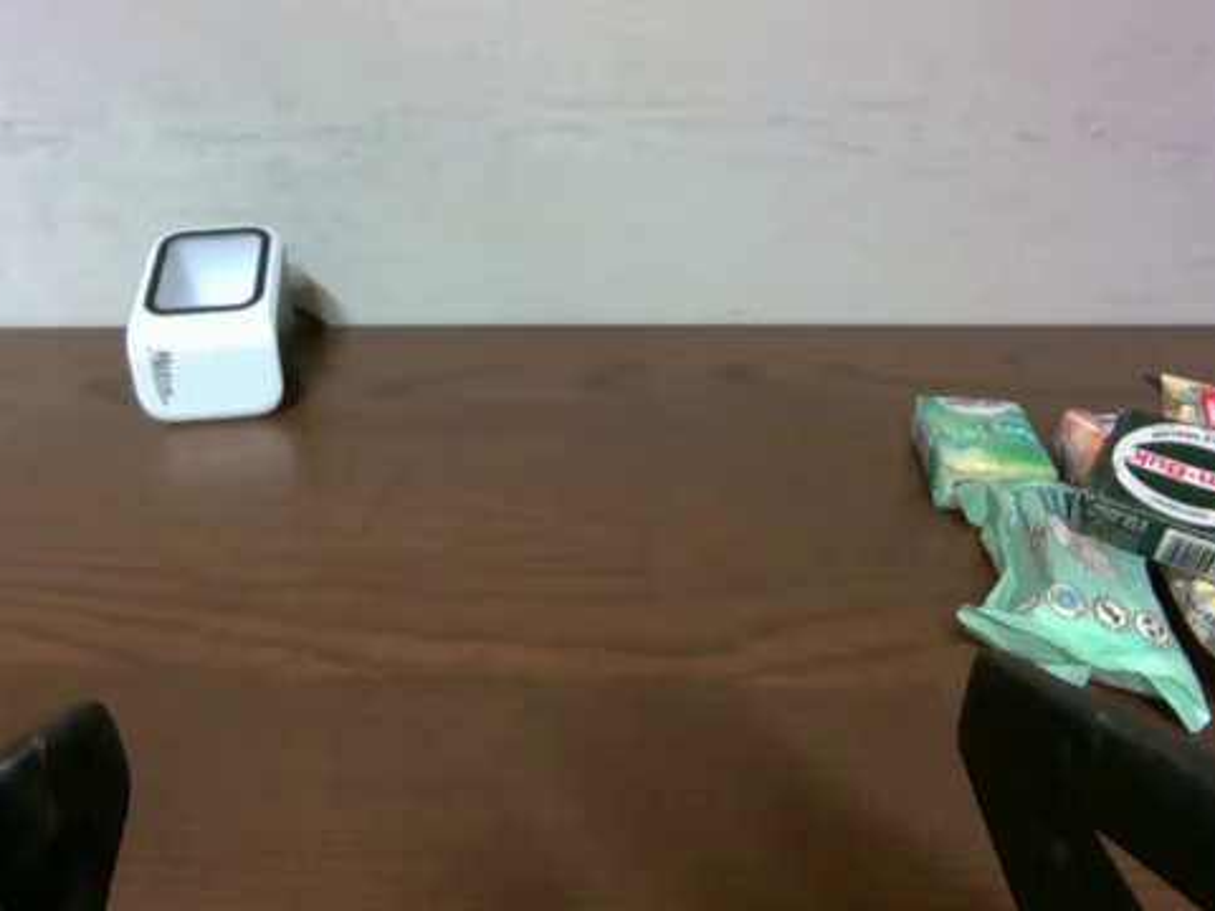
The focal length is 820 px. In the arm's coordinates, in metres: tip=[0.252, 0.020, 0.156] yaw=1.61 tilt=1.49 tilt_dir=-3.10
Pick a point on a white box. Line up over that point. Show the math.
White box: pixel (208, 322)
Going straight down, the gripper lands: below the picture
Gap right in the picture ≈ -0.185 m
Gap up in the picture ≈ 0.387 m
Picture right, in the arm's axes = (cos(yaw), sin(yaw)) = (cos(1.61), sin(1.61)) = (-0.039, 0.999)
Picture up, in the arm's axes = (-sin(yaw), cos(yaw)) = (-0.999, -0.039)
Move = gap right * picture right + gap up * picture up = -0.185 * (-0.039, 0.999) + 0.387 * (-0.999, -0.039) = (-0.379, -0.200) m
New position = tip + move = (0.252, 0.020) + (-0.379, -0.200) = (-0.127, -0.180) m
Distance to move = sqrt((-0.379)^2 + (-0.200)^2) = 0.429 m
Lined up to begin with (within 0.02 m)? 0.429 >= 0.02, so no
